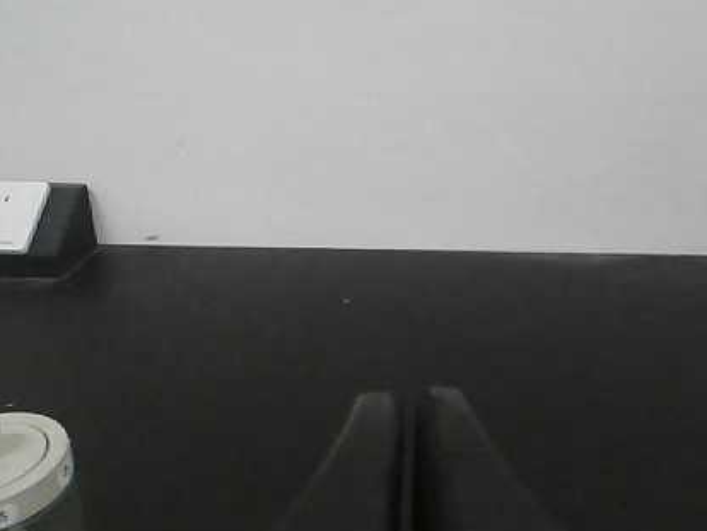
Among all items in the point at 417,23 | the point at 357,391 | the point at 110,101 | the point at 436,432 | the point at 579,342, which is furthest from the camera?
the point at 110,101

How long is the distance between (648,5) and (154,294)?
53.1 cm

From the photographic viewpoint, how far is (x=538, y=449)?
558 mm

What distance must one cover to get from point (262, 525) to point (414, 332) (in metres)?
0.26

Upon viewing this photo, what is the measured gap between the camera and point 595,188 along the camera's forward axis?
2.766ft

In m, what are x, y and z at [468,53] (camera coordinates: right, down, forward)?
(0.111, -0.204, 0.798)

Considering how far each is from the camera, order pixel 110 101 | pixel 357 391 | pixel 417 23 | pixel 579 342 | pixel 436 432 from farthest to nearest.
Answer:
pixel 110 101
pixel 417 23
pixel 579 342
pixel 357 391
pixel 436 432

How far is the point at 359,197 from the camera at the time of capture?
87.0cm

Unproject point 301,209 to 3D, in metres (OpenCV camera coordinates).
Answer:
(-0.054, -0.059, 0.882)

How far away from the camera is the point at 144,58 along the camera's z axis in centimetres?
83.3

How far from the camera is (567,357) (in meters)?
0.67

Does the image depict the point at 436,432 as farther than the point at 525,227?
No

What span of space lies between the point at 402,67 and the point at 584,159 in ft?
0.67

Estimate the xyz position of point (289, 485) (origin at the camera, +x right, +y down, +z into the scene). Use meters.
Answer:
(-0.039, 0.137, 0.532)

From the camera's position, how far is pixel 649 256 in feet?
2.79

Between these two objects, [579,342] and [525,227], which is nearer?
[579,342]

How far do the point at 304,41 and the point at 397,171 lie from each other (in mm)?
157

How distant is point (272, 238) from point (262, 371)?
10.21 inches

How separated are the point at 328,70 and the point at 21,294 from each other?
356mm

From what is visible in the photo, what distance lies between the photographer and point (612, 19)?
77.1 centimetres

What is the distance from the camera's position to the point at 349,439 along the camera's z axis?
0.10 m

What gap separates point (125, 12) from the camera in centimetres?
81.6
